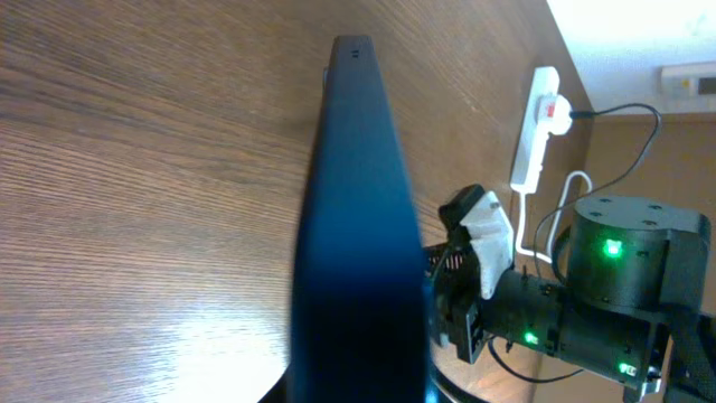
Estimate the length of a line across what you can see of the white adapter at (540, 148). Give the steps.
True size ≈ 20.3 cm
Opposite edges: (531, 192), (558, 73)
Apparent size = √((558 − 531)² + (192 − 73)²) = 122 px
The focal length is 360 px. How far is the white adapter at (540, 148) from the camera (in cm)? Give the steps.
Distance = focal length × true size ÷ apparent size = 360 × 20.3 ÷ 122 = 59.9 cm
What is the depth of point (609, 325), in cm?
24.5
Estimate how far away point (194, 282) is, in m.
0.232
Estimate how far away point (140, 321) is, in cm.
21.2
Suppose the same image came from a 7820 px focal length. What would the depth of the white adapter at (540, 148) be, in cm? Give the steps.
Distance = focal length × true size ÷ apparent size = 7820 × 20.3 ÷ 122 = 1301.2 cm
